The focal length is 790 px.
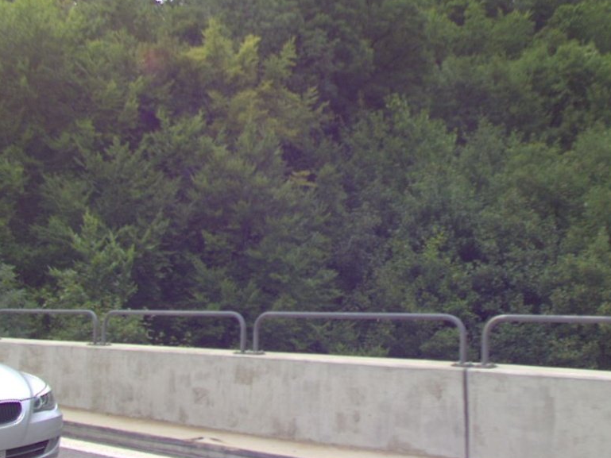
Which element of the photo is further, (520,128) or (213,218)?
(520,128)

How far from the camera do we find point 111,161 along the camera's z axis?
33.3 m

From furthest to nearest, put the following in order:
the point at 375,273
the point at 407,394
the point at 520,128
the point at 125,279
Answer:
the point at 520,128 > the point at 375,273 > the point at 125,279 > the point at 407,394

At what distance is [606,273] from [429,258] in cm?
874

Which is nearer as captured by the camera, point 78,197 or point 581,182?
point 78,197

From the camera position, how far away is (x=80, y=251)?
25.3m

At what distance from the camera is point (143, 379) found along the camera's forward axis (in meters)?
8.29

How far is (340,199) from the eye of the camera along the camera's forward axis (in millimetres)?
38713

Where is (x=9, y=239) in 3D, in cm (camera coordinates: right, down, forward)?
(-1018, 36, 2689)

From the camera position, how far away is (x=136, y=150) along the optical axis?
34.2 metres

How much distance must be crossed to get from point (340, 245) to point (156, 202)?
10.2 meters

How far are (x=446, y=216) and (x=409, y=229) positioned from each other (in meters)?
2.04

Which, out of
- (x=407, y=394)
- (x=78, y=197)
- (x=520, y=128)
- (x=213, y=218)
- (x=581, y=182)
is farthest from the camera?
(x=520, y=128)

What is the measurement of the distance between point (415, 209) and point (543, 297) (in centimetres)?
771

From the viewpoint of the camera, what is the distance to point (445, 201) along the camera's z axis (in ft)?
118

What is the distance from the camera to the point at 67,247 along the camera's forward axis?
2534 cm

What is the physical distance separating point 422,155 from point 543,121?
1875 centimetres

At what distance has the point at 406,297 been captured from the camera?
2990 centimetres

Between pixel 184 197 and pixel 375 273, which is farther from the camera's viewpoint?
pixel 375 273

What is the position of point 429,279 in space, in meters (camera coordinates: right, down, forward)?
(4.89, 1.99, 31.56)

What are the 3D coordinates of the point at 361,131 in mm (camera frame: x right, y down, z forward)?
(3207, -5472, 46742)

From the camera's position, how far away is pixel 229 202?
30.4 metres

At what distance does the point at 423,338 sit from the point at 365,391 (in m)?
22.2
